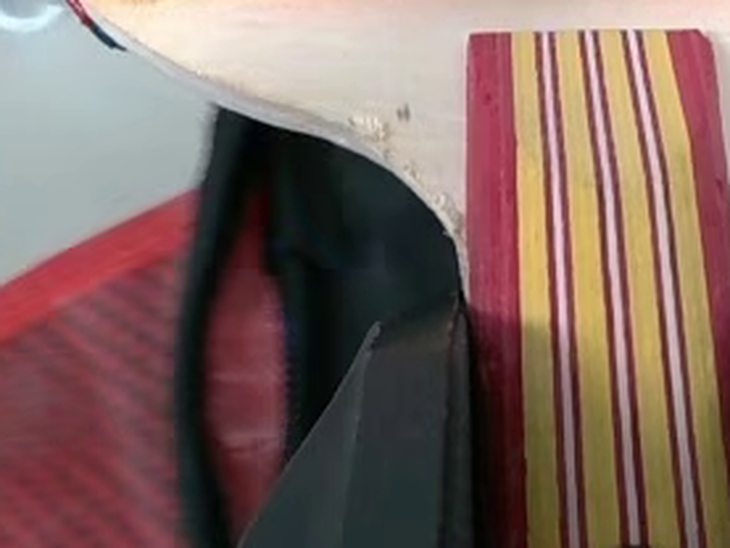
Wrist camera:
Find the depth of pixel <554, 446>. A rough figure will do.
About 8 centimeters.
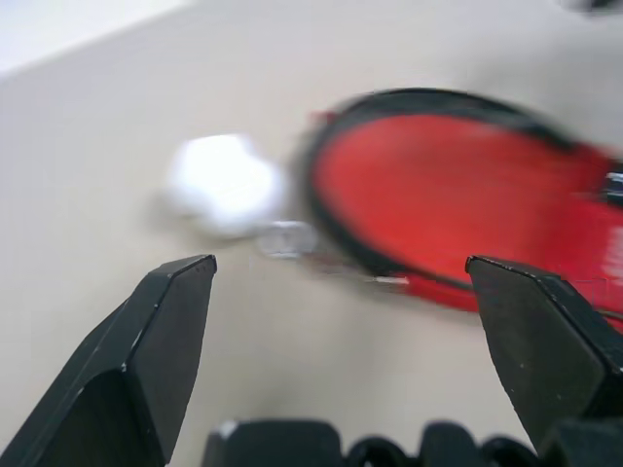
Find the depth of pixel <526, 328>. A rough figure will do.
About 8 centimeters.
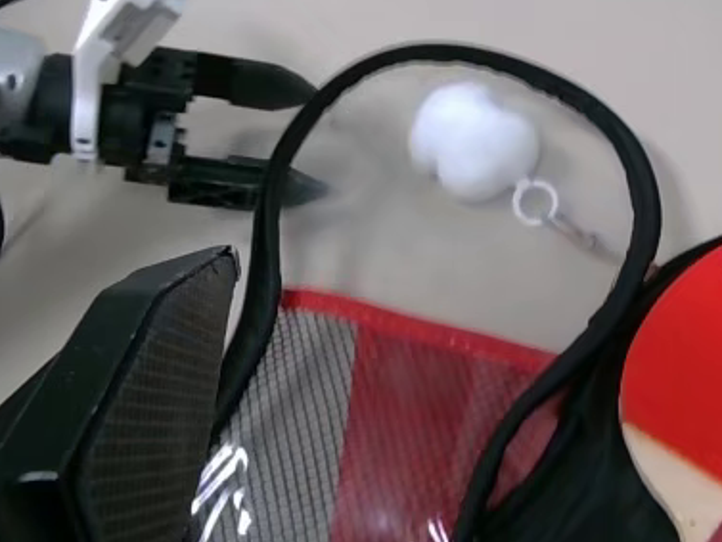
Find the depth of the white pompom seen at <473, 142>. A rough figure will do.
About 36 centimeters.
